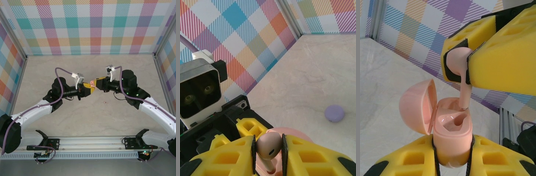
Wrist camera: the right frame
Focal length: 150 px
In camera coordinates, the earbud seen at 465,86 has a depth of 7.6 centimeters.
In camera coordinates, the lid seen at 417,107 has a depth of 7.1 centimeters.
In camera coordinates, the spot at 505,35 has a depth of 7.6 centimeters.
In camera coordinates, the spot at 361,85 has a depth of 45.3 centimeters.
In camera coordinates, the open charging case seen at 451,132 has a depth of 6.9 centimeters.
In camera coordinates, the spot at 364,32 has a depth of 72.2 centimeters.
